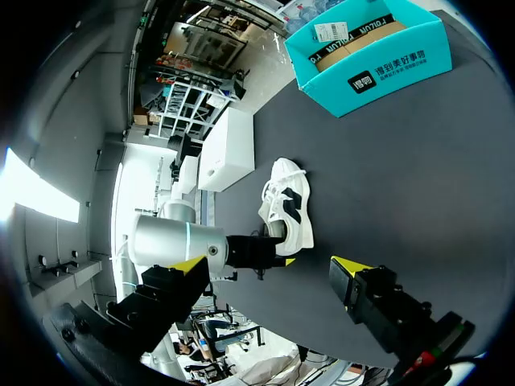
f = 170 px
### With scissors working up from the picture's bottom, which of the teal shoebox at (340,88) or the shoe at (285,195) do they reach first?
The shoe

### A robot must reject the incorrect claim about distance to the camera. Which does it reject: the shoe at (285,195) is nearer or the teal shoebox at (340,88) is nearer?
The shoe is nearer

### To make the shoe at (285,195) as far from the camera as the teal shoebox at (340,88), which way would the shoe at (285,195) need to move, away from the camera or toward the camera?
Toward the camera

